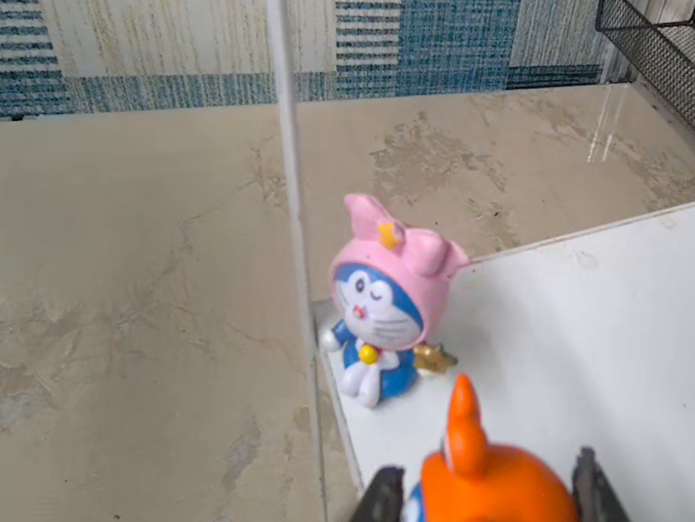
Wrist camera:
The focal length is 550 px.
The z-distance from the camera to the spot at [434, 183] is 47.1 cm.
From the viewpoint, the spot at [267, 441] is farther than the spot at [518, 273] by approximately 15.0 cm.
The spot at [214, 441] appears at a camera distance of 33.4 cm.
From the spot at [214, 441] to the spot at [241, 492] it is 3.2 cm.
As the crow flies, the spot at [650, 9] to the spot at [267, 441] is 57.1 cm.
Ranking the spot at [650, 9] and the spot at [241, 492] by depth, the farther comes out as the spot at [650, 9].
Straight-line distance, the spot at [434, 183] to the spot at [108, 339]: 25.0 cm.
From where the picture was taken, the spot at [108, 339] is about 38.3 cm away.
